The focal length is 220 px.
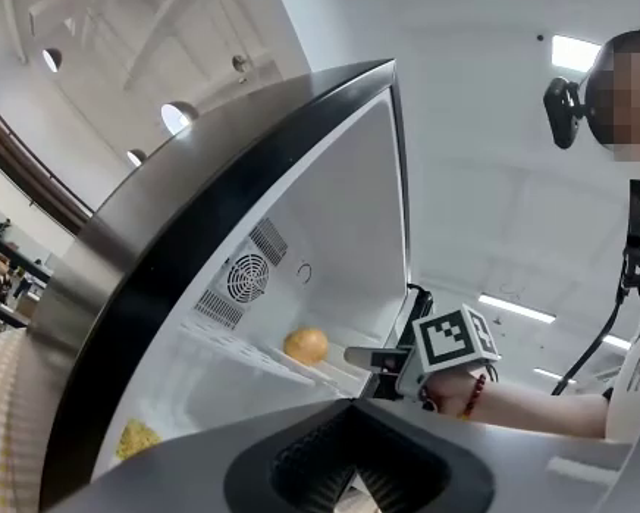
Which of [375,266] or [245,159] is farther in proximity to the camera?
[375,266]

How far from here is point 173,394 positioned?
0.275m

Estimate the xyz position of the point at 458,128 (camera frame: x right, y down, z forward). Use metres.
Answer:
(1.448, -1.471, 2.036)

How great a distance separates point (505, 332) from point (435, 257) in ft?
8.986

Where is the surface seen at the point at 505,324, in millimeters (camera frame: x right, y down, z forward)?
(4022, 1361, 3647)

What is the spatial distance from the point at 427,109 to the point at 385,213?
2.634m

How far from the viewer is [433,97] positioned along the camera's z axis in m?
1.965

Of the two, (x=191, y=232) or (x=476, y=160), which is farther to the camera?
(x=476, y=160)

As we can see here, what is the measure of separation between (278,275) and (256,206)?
1.076 ft

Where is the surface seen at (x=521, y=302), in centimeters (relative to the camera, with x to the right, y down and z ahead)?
(366.5, 71.2, 299.3)

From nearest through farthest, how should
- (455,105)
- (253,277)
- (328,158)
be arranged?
(328,158)
(253,277)
(455,105)

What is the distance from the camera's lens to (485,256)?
2.973m

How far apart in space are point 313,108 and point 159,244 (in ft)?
0.334

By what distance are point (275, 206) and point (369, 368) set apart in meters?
0.292

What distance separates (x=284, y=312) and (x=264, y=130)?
1.295 ft

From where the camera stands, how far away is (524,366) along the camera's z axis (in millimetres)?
3917

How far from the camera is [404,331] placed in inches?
15.61

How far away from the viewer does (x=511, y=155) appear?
1.829m

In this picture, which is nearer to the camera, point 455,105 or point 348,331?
point 348,331

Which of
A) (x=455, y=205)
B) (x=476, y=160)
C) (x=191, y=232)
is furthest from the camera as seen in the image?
(x=455, y=205)

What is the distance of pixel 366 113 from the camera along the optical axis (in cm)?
19.0

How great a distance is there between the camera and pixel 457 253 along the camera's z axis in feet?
10.840

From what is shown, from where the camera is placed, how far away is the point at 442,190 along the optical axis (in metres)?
2.719
